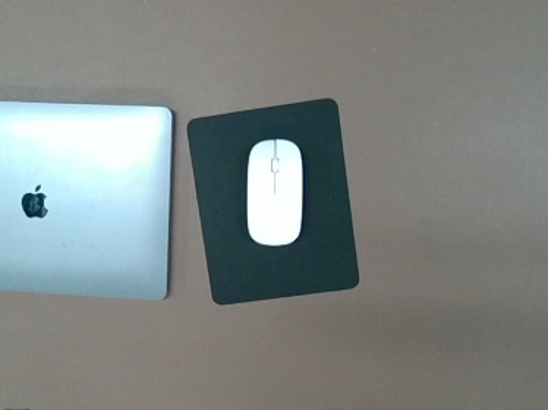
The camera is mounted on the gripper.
Input: How far does the camera sit from the white mouse?
a) 60.0 centimeters b) 27.1 centimeters c) 40.3 centimeters d) 89.1 centimeters
Output: a) 60.0 centimeters
Input: Do you know how wide the white mouse is?
a) 3.8 centimeters b) 8.7 centimeters c) 5.7 centimeters d) 13.1 centimeters
Output: c) 5.7 centimeters
Input: Tell me how far into the scene the laptop sits, measured from the camera.
a) 17.9 centimeters b) 33.5 centimeters c) 62.8 centimeters
Output: c) 62.8 centimeters
Input: In the actual world, the white mouse located at (274, 173) is how far from the laptop located at (32, 198)?
a) 3.7 centimeters b) 13.8 centimeters c) 26.8 centimeters d) 7.1 centimeters
Output: c) 26.8 centimeters
Input: how long is the thing, the white mouse
a) 23.4 centimeters b) 2.6 centimeters c) 11.2 centimeters d) 5.4 centimeters
Output: c) 11.2 centimeters
